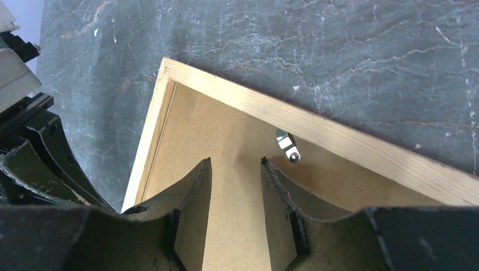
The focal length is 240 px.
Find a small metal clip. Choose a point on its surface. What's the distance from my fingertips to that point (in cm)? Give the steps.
Where the fingertips would meet: at (235, 163), depth ≈ 15.0 cm
Small metal clip: at (284, 138), depth ≈ 14.9 cm
Forward = object depth − fingertip depth = 14.9 − 15.0 = -0.1 cm
Right of the fingertips ≈ 3.0 cm
Down from the fingertips ≈ -1.5 cm
Distance = √(forward² + right² + down²) = √((-0.1)² + 3.0² + (-1.5)²) = 3.4 cm
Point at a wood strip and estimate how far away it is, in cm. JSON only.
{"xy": [425, 175], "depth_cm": 10.5}
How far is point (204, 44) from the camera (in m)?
0.199
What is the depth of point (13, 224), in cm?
3.2
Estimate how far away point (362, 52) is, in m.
0.134
